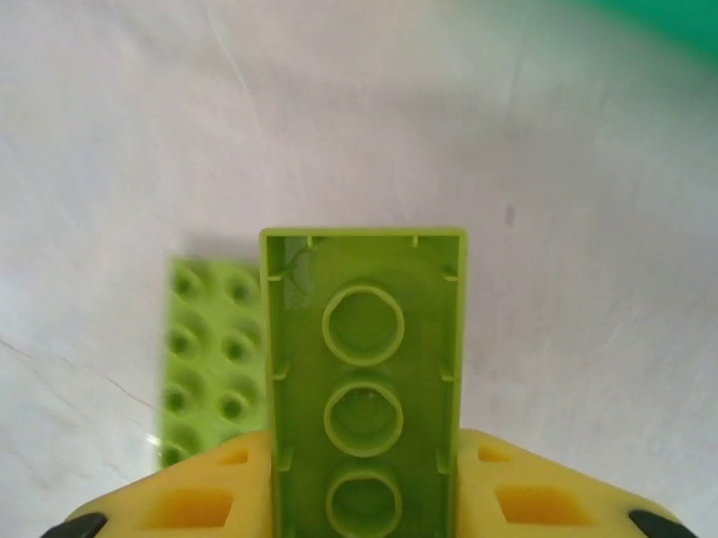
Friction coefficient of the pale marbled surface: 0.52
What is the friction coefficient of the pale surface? The friction coefficient of the pale marbled surface is 0.52.
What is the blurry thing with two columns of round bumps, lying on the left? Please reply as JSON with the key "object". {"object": "lime green toy building brick"}
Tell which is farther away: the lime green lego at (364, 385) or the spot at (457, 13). the spot at (457, 13)
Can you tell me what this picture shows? A gripper with yellow fingers holds a green toy brick above a pale marbled surface, with another green brick lying below and a blurry green shape in the top right corner.
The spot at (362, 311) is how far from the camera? about 0.079 m
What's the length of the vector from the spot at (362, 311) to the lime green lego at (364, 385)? about 0.012 m
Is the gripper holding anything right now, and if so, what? Yes, it is holding a green toy building brick with its hollow underside facing the camera.
